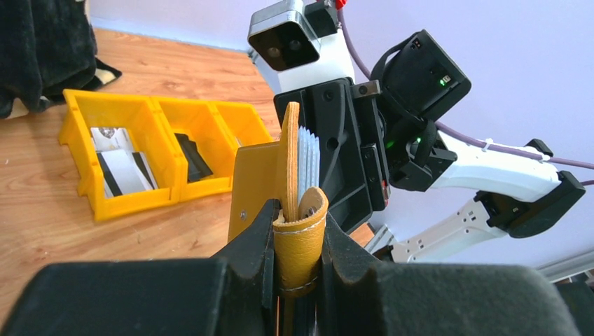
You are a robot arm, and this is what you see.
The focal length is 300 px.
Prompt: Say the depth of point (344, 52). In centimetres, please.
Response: I'd say 22 cm.

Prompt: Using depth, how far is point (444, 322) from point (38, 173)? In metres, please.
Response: roughly 0.52 m

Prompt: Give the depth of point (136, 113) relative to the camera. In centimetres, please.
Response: Somewhere near 50 cm.

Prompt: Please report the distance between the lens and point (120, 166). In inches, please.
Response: The camera is 18 in from point (120, 166).

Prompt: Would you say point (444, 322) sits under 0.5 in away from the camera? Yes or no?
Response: no

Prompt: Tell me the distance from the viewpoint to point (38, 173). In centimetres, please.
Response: 40 cm, roughly.

